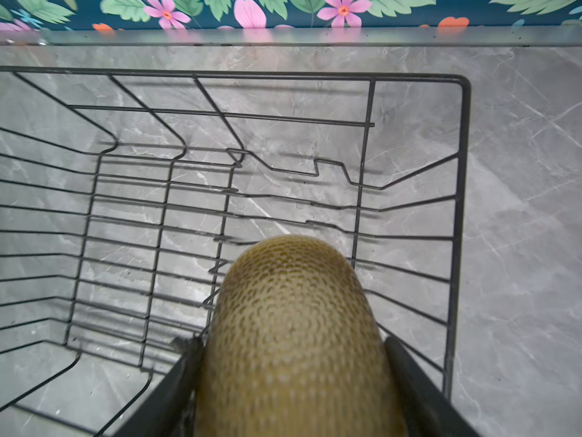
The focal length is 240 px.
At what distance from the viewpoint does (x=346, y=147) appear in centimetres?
28.0

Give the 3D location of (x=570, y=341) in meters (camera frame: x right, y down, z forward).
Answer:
(0.265, 0.110, 0.232)

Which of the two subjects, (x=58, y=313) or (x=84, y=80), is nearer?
(x=58, y=313)

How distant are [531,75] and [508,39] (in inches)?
2.10

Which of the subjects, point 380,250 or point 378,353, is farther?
point 380,250

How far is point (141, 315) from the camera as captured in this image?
312 millimetres

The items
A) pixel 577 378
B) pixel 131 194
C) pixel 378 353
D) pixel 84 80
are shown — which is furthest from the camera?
pixel 84 80

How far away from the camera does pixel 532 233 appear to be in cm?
24.4

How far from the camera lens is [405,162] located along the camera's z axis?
0.27 m

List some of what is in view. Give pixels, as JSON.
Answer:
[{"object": "tumbler", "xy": [290, 321]}]

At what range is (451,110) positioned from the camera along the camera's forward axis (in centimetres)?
26.5

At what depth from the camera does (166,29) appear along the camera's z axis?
35.8 centimetres

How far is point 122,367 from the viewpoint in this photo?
0.31 meters

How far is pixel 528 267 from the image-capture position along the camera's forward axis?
24.2 centimetres

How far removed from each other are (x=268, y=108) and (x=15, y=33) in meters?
0.47

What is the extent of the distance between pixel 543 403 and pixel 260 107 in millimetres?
409

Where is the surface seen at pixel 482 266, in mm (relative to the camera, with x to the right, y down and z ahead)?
(195, 45, 250)

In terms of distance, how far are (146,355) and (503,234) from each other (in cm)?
42.4
